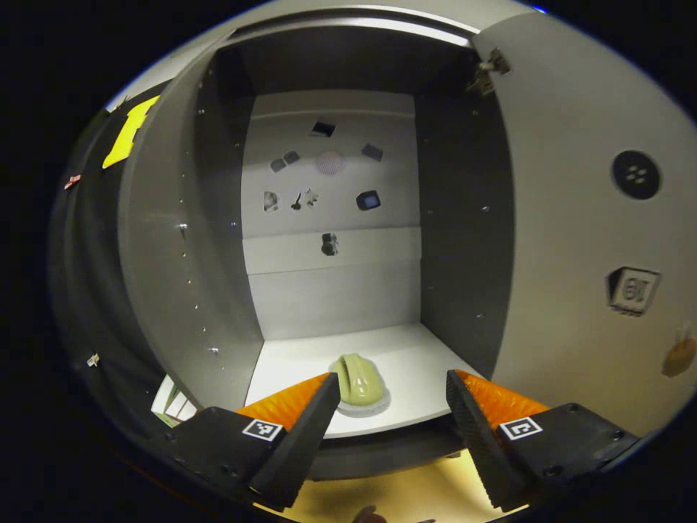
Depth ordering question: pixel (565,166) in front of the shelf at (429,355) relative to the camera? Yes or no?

Yes.

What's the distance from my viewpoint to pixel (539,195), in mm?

Approx. 154mm.

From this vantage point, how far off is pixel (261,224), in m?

Approx. 0.413m.

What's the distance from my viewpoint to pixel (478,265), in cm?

Approx. 28.1cm.

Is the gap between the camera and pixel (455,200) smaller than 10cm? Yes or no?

No.

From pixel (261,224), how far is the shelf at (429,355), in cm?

Approx. 40.8cm.

